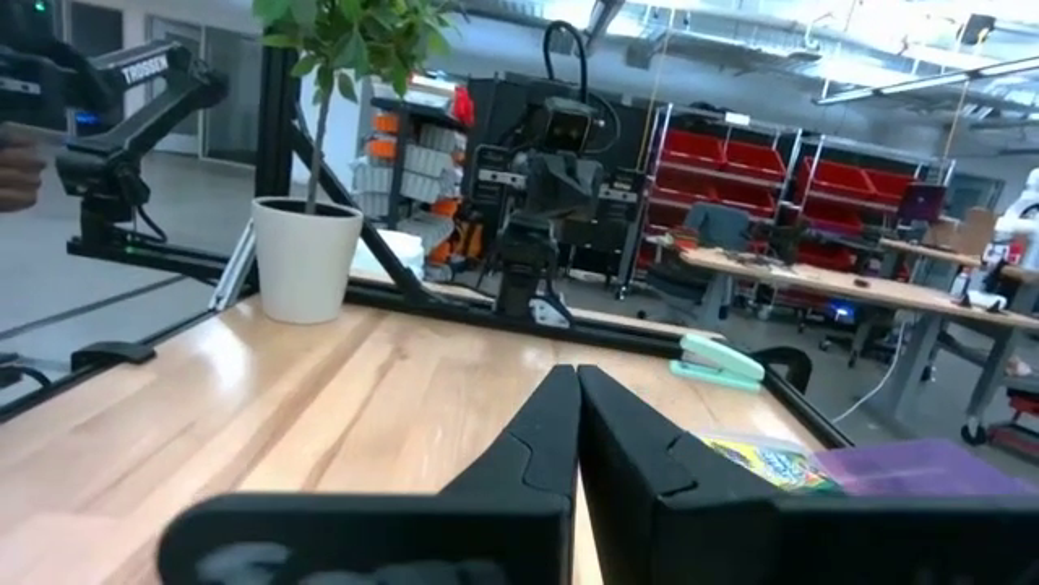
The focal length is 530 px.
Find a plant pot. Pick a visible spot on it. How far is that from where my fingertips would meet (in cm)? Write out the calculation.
Where the fingertips would meet: pixel (572, 384), depth ≈ 10.9 cm
Plant pot: pixel (304, 242), depth ≈ 60.7 cm
Ahead = object depth − fingertip depth = 60.7 − 10.9 = 49.8 cm
Right of the fingertips ≈ -26.2 cm
Down from the fingertips ≈ -7.9 cm
Distance = √(ahead² + right² + down²) = √(49.8² + (-26.2)² + (-7.9)²) = 56.8 cm
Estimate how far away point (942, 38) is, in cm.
440.8
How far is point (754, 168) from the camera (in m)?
4.21
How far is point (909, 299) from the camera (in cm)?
237.5
